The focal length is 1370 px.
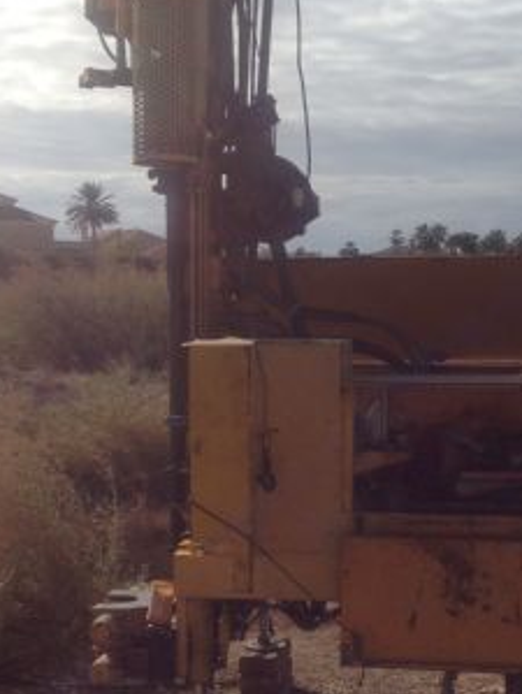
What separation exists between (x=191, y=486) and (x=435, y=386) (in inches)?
37.2

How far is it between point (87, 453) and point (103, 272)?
10334mm

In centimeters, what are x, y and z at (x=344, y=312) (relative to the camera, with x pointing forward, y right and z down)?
(648, 39, -16)

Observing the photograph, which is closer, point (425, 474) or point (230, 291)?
point (425, 474)

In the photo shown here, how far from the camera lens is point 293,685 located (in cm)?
699

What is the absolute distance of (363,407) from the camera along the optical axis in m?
5.01

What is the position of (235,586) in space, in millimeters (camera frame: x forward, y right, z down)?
(4831, -90, 848)

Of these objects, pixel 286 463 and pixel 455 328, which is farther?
pixel 455 328

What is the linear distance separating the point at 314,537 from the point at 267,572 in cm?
21

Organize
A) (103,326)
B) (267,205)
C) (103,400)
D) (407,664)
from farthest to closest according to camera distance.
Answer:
(103,326) → (103,400) → (267,205) → (407,664)

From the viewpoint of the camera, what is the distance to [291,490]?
4.81 meters

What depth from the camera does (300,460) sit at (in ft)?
15.8

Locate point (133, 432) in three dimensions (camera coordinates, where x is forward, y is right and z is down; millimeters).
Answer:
(11441, -1066, 718)

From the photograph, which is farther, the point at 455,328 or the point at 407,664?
the point at 455,328

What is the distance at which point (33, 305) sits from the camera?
64.3ft

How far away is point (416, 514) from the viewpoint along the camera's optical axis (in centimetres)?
484

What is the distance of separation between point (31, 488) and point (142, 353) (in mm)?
10604

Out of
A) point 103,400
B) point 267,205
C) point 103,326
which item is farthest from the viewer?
point 103,326

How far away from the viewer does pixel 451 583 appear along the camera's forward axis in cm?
471

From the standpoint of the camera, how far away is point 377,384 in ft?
16.2

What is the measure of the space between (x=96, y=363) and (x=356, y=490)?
1377 centimetres

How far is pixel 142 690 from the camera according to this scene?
6.92 m

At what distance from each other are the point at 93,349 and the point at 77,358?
264mm
